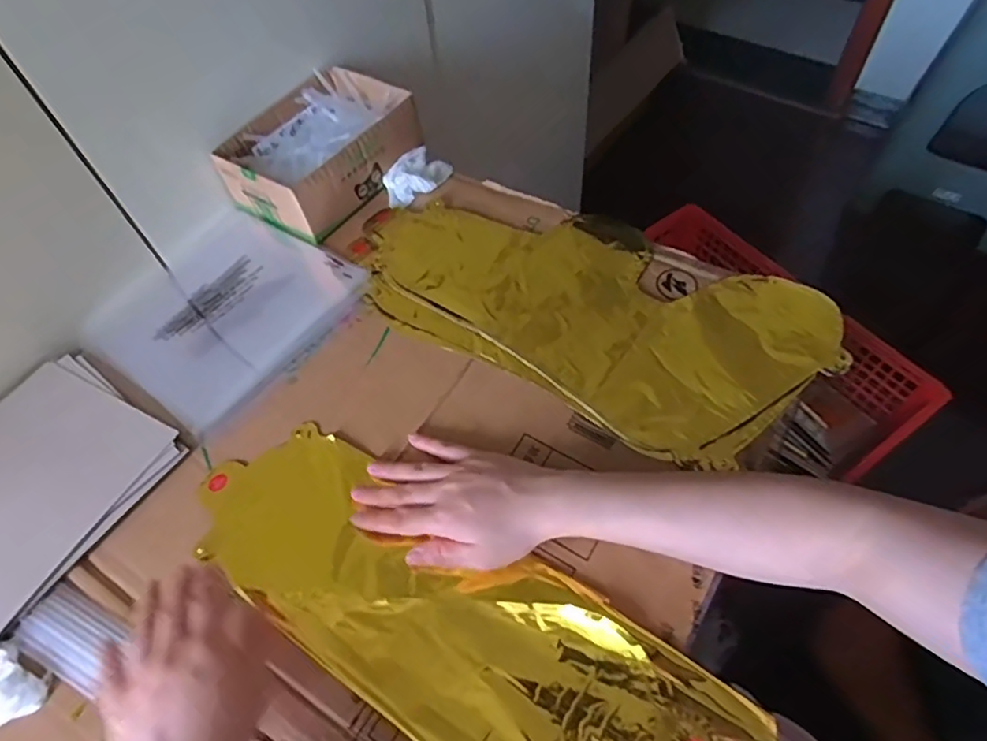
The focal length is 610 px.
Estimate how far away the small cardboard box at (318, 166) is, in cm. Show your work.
Endpoints: (246, 212), (402, 88)
Actual size: about 21.3 cm
Size in pixels = sqrt((402 - 246)^2 + (212 - 88)^2) = 199 px
Distance = focal length * actual size / size in pixels = 610 * 21.3 / 199 = 65.3 cm
